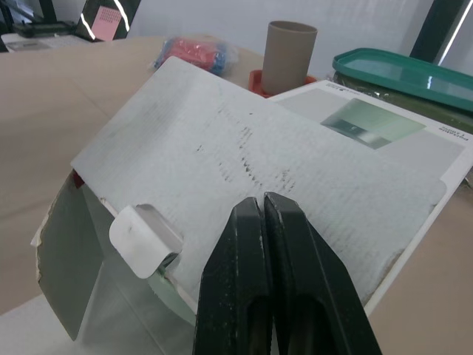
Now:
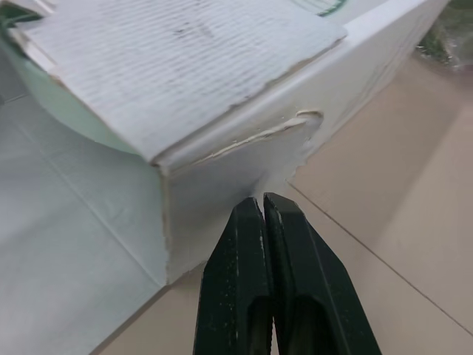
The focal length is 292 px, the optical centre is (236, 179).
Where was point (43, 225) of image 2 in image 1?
out of view
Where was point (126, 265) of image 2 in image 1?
out of view
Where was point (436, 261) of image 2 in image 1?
out of view
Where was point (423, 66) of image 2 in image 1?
[462, 197]
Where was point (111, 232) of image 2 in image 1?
out of view
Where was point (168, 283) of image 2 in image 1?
out of view
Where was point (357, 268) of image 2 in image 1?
out of view
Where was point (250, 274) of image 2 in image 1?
on the gripper
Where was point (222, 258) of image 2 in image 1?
on the gripper
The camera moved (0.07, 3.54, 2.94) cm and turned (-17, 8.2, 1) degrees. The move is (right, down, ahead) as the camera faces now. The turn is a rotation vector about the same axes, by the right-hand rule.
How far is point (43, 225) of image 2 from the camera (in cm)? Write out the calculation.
Match in image 1: out of view, so can't triangulate
Estimated depth ≈ 13.4 cm
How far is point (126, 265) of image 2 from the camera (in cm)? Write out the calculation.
Match in image 1: out of view, so can't triangulate
Estimated depth ≈ 12.9 cm
